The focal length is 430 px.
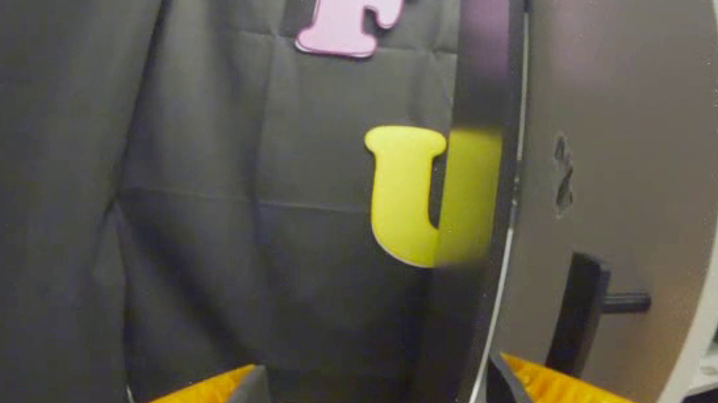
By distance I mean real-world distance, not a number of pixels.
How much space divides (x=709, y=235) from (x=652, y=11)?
13.5 cm

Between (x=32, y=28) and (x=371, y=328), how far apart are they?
85.7cm

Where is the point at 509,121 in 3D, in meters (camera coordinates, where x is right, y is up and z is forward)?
(0.137, 0.080, 0.356)

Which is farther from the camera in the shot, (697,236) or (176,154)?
(176,154)

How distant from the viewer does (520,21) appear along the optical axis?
1.119 ft

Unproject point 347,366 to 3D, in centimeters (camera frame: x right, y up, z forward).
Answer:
(-2.3, -38.9, 80.7)

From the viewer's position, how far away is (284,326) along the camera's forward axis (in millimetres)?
800

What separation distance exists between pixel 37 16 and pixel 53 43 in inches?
2.48

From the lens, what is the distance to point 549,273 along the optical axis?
0.942ft

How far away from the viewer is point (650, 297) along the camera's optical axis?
0.161 meters

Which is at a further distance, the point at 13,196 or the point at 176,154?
the point at 176,154

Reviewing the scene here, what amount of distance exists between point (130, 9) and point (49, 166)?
1.305 ft

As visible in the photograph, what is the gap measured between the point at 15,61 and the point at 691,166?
0.733 metres

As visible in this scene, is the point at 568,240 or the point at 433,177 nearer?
the point at 568,240

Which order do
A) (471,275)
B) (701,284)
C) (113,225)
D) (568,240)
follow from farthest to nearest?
(113,225), (471,275), (568,240), (701,284)

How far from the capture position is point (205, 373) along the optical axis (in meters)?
0.782

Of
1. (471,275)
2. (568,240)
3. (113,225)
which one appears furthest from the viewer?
(113,225)

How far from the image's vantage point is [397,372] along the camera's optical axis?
806mm

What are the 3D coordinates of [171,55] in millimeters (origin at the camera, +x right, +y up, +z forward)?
(-388, 331, 754)

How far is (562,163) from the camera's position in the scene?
11.13 inches

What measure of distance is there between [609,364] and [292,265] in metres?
0.672

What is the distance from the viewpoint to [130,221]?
0.744 metres

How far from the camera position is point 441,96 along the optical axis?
0.837m
